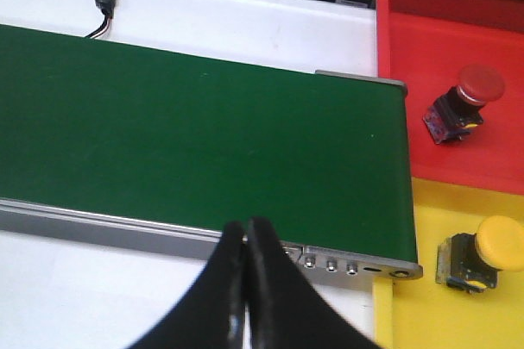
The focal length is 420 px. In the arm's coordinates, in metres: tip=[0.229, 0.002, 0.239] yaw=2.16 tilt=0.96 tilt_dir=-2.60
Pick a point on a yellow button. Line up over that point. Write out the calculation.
Yellow button: at (500, 235)
Where the gripper would land: (240, 347)
Gap right in the picture ≈ 0.173 m
Gap up in the picture ≈ 0.067 m
Picture right, in the arm's axes = (cos(yaw), sin(yaw)) = (cos(2.16), sin(2.16)) = (-0.556, 0.831)
Picture up, in the arm's axes = (-sin(yaw), cos(yaw)) = (-0.831, -0.556)
Move = gap right × picture right + gap up × picture up = 0.173 × (-0.556, 0.831) + 0.067 × (-0.831, -0.556) = (-0.152, 0.107) m
Goal = tip + move = (0.229, 0.002) + (-0.152, 0.107) = (0.077, 0.109) m
Distance to move = √((-0.152)² + 0.107²) = 0.186 m
Lined up before moving (within 0.02 m)? 0.186 ≥ 0.02, so no
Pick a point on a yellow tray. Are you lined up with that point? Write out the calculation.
Yellow tray: at (423, 317)
Where the gripper would land: (240, 347)
Gap right in the picture ≈ 0.141 m
Gap up in the picture ≈ 0.031 m
Picture right, in the arm's axes = (cos(yaw), sin(yaw)) = (cos(2.16), sin(2.16)) = (-0.556, 0.831)
Picture up, in the arm's axes = (-sin(yaw), cos(yaw)) = (-0.831, -0.556)
Move = gap right × picture right + gap up × picture up = 0.141 × (-0.556, 0.831) + 0.031 × (-0.831, -0.556) = (-0.104, 0.100) m
Goal = tip + move = (0.229, 0.002) + (-0.104, 0.100) = (0.125, 0.102) m
Distance to move = √((-0.104)² + 0.100²) = 0.144 m
Lined up (within 0.02 m)? 0.144 ≥ 0.02, so no
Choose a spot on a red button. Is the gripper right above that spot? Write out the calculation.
Red button: at (481, 82)
Where the gripper would land: (240, 347)
Gap right in the picture ≈ 0.201 m
Gap up in the picture ≈ 0.199 m
Picture right, in the arm's axes = (cos(yaw), sin(yaw)) = (cos(2.16), sin(2.16)) = (-0.556, 0.831)
Picture up, in the arm's axes = (-sin(yaw), cos(yaw)) = (-0.831, -0.556)
Move = gap right × picture right + gap up × picture up = 0.201 × (-0.556, 0.831) + 0.199 × (-0.831, -0.556) = (-0.277, 0.056) m
Goal = tip + move = (0.229, 0.002) + (-0.277, 0.056) = (-0.048, 0.058) m
Distance to move = √((-0.277)² + 0.056²) = 0.283 m
Lined up (within 0.02 m)? 0.283 ≥ 0.02, so no
